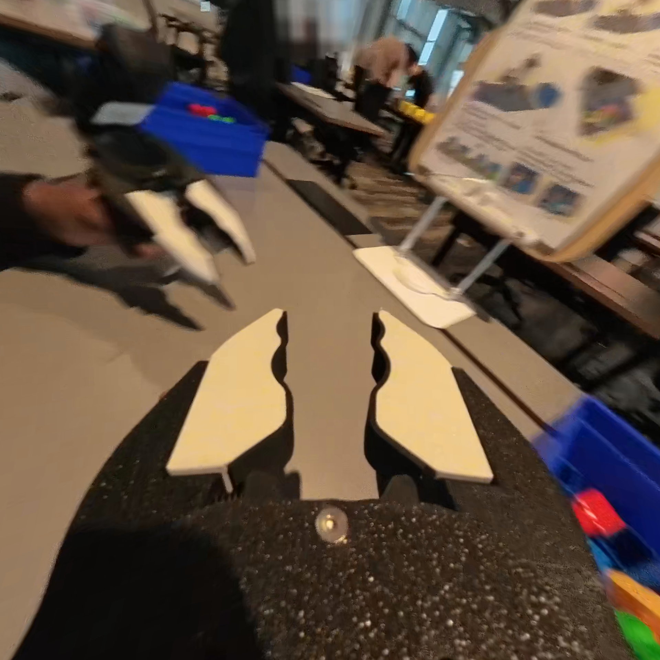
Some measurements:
Prompt: How far away from the viewer does pixel <629, 281> sit?
a. 1.01 meters
b. 1.53 meters
Response: b. 1.53 meters

Prompt: What's the depth of pixel <438, 420> in this frame?
a. 0.07 meters
b. 0.05 meters
c. 0.11 meters
Response: a. 0.07 meters

Prompt: Which is the more distant of pixel <305, 128> and pixel <121, 424>?
a. pixel <121, 424>
b. pixel <305, 128>
Response: b. pixel <305, 128>

